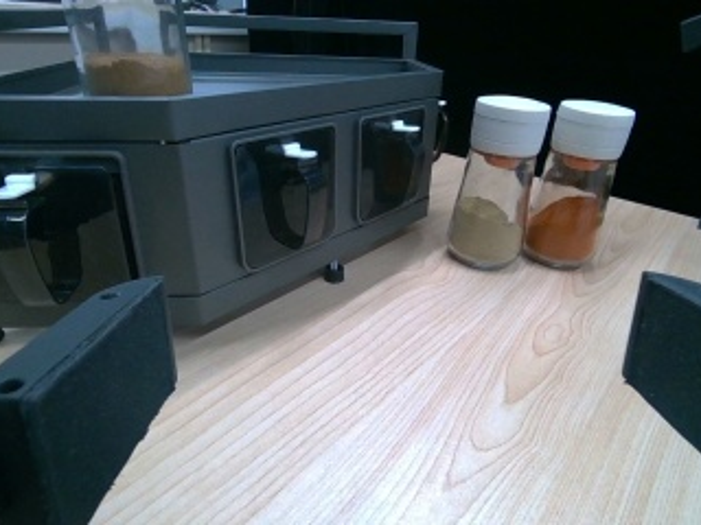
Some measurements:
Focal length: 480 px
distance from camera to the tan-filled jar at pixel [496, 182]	41 cm
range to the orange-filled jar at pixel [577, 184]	42 cm
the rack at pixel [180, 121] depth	26 cm
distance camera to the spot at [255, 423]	26 cm
